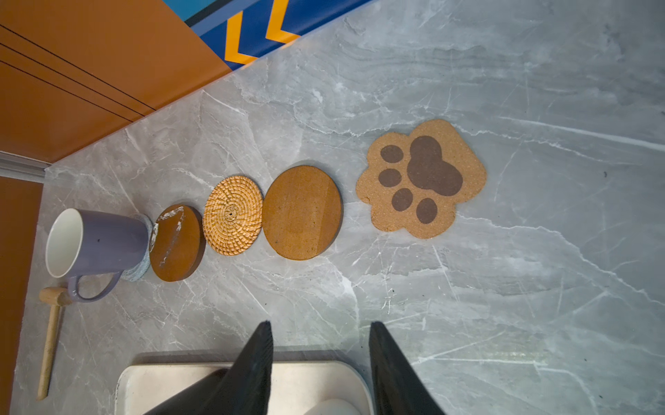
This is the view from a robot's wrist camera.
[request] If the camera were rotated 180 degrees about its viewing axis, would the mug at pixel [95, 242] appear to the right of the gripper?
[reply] Yes.
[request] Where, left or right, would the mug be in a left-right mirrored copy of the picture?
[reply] Right.
